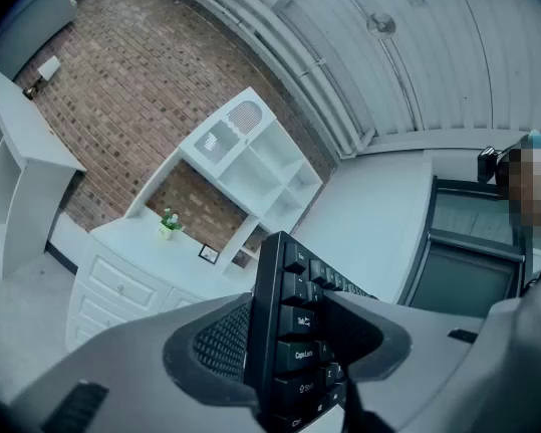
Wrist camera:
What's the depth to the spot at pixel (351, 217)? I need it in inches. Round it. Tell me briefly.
Roughly 52 inches.
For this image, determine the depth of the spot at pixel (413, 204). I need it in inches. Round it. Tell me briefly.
Depth: 36 inches.
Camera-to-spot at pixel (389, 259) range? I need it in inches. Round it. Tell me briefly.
Maybe 33 inches.
